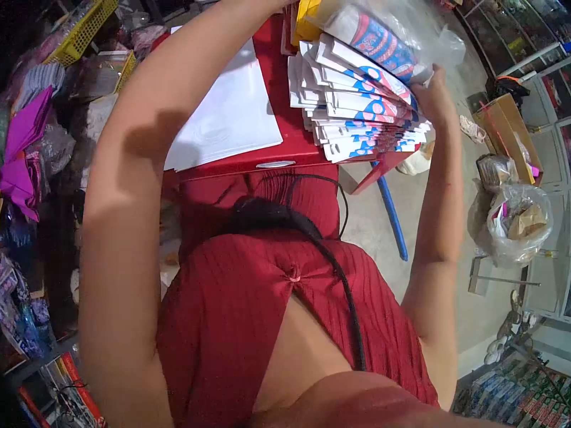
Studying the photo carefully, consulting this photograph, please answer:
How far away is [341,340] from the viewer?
15.2cm

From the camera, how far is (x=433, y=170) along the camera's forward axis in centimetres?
27.9

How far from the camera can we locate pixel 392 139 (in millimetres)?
361

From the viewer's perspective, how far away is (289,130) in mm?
384

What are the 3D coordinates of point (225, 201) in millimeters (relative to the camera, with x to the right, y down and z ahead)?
(-133, -27, 474)

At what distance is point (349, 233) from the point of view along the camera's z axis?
871mm

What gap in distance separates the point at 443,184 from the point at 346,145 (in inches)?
6.90

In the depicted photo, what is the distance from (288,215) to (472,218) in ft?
3.903

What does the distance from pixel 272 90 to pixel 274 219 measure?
265mm

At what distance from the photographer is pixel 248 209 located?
459 millimetres

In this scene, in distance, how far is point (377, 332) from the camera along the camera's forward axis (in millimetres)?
161

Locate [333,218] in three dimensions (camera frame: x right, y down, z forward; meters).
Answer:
(0.104, 0.011, 0.470)

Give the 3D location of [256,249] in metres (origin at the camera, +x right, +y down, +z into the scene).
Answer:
(-0.030, 0.036, 0.225)

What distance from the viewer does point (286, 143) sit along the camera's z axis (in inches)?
15.15

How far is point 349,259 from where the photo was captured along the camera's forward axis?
0.236 metres

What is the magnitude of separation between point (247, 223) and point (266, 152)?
0.155m

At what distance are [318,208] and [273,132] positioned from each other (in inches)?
6.99
